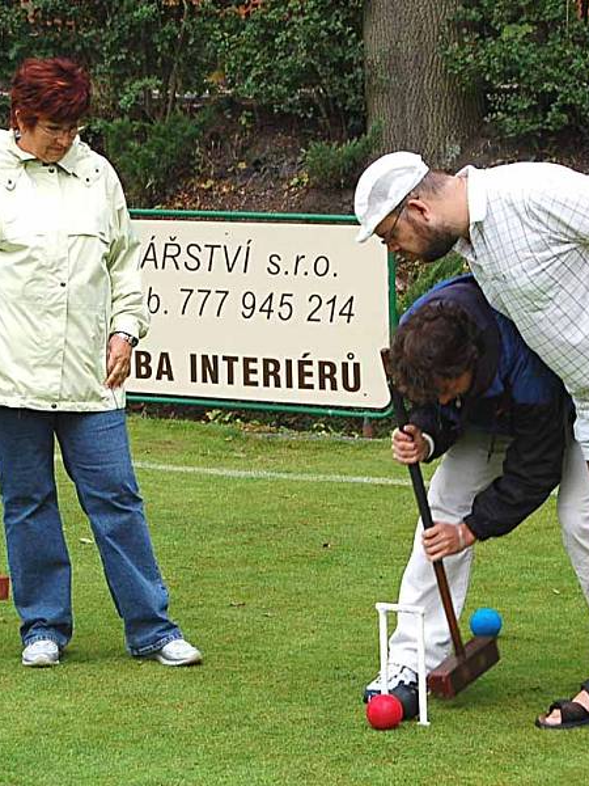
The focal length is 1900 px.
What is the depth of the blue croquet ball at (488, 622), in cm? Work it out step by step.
Endpoints: (469, 622), (502, 622)
Physical span ≈ 10.2 cm
Span in pixels = 502 − 469 = 33 px
Distance from the camera = focal length × physical span / span in pixels = 1900 × 10.2 / 33 = 587.3 cm
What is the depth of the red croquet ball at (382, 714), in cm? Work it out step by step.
Endpoints: (365, 712), (403, 712)
Physical span ≈ 10.4 cm
Span in pixels = 403 − 365 = 38 px
Distance from the camera = focal length × physical span / span in pixels = 1900 × 10.4 / 38 = 520.0 cm
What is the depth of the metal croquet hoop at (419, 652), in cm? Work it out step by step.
Endpoints: (411, 605), (418, 724)
Physical span ≈ 32.9 cm
Span in pixels = √((418 − 411)² + (724 − 605)²) = 119 px
Distance from the camera = focal length × physical span / span in pixels = 1900 × 32.9 / 119 = 525.3 cm
